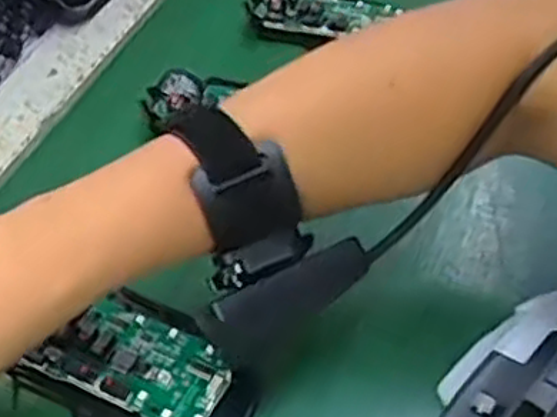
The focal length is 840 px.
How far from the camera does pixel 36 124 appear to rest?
0.495 meters

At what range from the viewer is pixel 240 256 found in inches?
13.08

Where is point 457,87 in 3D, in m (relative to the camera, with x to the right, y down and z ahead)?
(0.066, -0.045, 0.324)

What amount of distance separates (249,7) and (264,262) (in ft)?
0.954

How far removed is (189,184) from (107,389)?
0.101 meters

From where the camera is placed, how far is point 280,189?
318 millimetres

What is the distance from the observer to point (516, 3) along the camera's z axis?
352 mm

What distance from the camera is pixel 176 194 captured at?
0.305m

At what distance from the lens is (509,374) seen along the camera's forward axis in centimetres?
33.9

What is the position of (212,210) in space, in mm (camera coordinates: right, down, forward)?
(-25, 1, 308)

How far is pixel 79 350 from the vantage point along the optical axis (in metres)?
0.359

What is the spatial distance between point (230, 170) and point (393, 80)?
7.1 centimetres

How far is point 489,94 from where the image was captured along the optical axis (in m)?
0.329

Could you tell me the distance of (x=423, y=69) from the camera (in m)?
0.320

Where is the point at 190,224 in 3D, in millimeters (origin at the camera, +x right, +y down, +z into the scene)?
(-32, 6, 306)

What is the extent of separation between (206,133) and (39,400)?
138 mm
